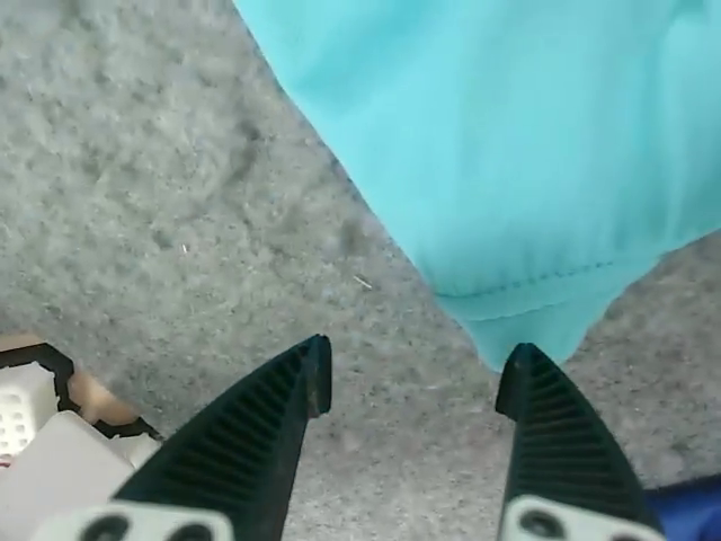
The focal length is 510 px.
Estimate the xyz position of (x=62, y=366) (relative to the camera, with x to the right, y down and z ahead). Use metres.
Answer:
(-0.125, 0.043, 0.219)

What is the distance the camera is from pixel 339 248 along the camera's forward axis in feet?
0.571

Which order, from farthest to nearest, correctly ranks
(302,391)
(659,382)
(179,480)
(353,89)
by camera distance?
(659,382) → (353,89) → (302,391) → (179,480)

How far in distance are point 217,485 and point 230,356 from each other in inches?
4.86

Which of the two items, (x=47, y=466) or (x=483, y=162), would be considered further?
(x=47, y=466)

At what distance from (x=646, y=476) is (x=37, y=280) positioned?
10.01 inches

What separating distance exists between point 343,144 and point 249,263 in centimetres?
5.5

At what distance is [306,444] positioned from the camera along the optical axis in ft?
0.737

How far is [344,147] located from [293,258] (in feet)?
0.146

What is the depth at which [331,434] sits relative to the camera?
0.220 meters

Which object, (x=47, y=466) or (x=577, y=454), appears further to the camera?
(x=47, y=466)

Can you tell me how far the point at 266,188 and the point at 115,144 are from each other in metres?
0.050

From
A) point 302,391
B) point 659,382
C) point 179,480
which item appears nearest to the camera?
point 179,480

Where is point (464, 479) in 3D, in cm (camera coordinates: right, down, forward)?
(4.8, 9.3, 22.3)

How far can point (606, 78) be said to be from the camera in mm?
138

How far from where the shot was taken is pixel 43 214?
181mm

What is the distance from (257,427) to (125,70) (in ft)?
0.379

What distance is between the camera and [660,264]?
164mm

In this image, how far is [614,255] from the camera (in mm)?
162

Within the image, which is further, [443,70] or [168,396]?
[168,396]

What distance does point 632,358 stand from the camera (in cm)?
18.3

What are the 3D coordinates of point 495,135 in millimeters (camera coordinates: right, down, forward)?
(41, -38, 149)

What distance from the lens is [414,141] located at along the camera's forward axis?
0.499ft
